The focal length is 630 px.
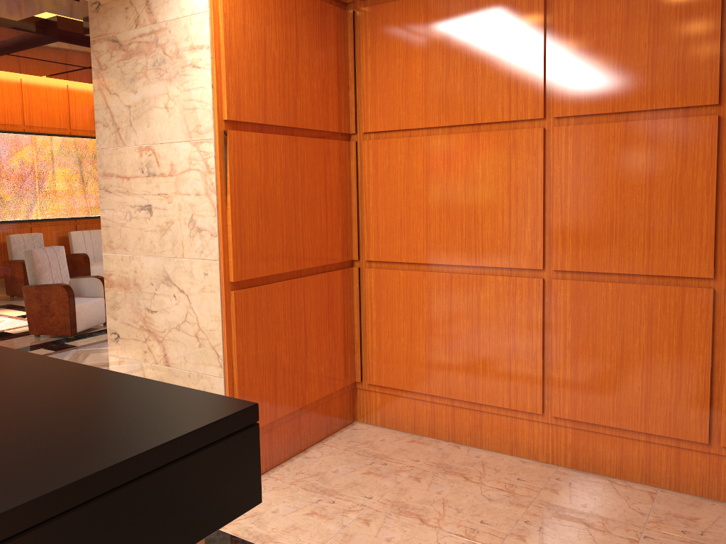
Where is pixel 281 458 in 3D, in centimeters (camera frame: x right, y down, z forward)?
(-46, 120, 355)

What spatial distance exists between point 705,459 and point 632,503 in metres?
0.42

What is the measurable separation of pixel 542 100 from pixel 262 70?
1.47m

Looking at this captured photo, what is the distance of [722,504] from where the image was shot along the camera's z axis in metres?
3.00

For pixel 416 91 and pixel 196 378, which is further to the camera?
pixel 416 91

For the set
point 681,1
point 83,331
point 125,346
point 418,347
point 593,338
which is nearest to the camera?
point 681,1

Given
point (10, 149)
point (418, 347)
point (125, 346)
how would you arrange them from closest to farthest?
point (125, 346)
point (418, 347)
point (10, 149)

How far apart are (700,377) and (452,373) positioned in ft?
4.27

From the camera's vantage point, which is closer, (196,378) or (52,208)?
(196,378)

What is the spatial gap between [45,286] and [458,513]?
17.9 ft

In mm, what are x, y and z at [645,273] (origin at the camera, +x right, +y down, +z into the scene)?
(1389, 132, 3088)

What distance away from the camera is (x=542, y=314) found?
133 inches

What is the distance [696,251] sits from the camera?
116 inches

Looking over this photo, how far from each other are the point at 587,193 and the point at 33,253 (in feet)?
19.7

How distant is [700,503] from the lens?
9.90ft

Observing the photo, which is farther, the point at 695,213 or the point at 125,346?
the point at 125,346

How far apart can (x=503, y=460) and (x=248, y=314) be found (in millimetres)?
1653

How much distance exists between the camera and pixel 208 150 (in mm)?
3087

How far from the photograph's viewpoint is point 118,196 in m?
3.50

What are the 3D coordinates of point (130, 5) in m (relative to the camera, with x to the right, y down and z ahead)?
(-1.23, -1.27, 3.31)

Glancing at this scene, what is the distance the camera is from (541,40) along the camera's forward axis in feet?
10.7

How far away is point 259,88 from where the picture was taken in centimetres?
325

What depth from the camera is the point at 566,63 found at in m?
3.20
